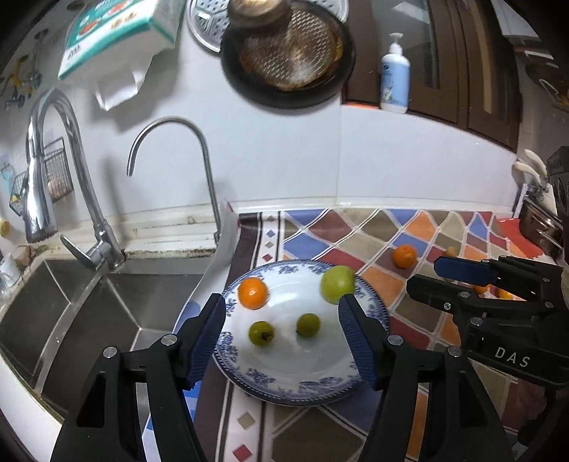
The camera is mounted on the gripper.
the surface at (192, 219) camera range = 43.6 cm
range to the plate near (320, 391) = 17.1 cm
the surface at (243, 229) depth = 43.1 cm
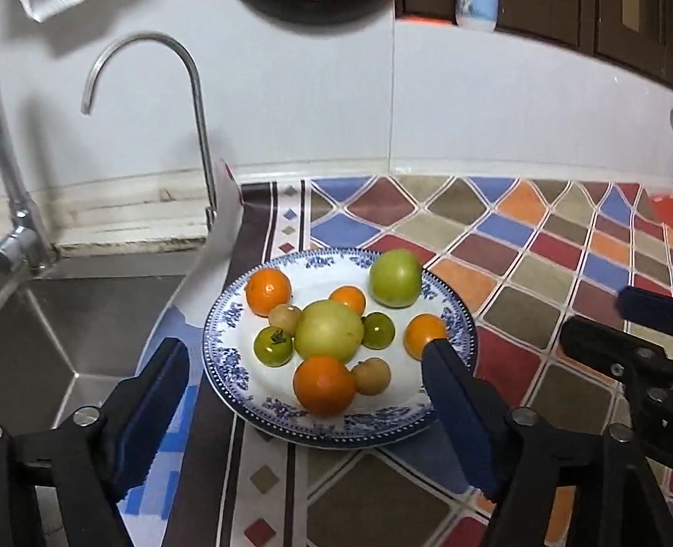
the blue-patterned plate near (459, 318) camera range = 29.9 cm
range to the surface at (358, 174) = 46.4 cm
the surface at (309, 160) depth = 46.3 cm
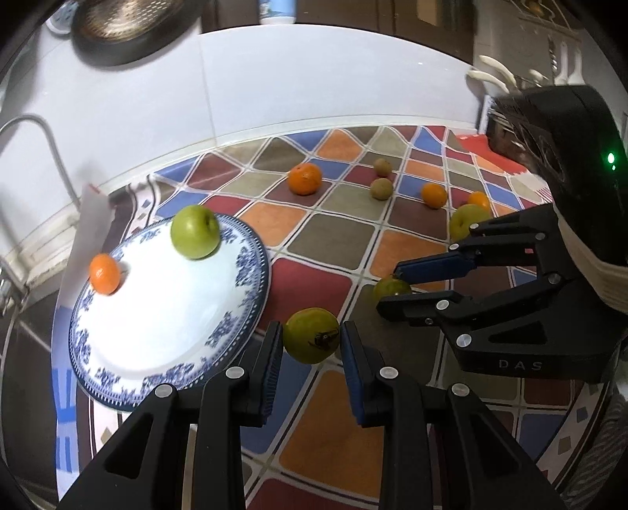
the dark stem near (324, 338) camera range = 11.0 cm
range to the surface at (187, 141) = 31.1 cm
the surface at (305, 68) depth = 30.2 cm
